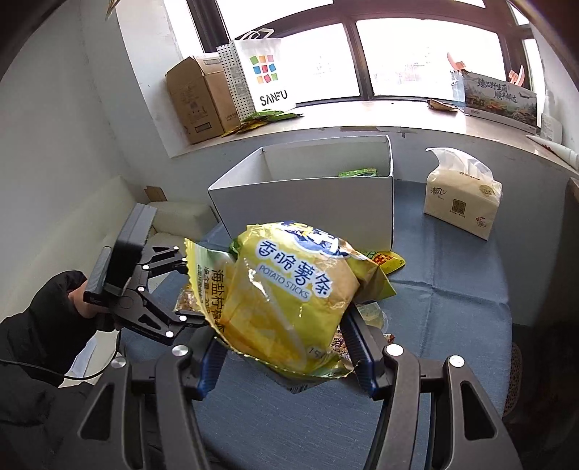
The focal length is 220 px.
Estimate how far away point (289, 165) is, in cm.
48.4
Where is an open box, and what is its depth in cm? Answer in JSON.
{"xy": [311, 203], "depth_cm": 29.7}
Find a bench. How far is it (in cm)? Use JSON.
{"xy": [452, 289], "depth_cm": 22.5}
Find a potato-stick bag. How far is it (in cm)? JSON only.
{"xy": [290, 300], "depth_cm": 8.5}
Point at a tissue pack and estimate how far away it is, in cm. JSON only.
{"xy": [463, 195], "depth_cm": 25.6}
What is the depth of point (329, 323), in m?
0.08
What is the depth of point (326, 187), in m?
0.27
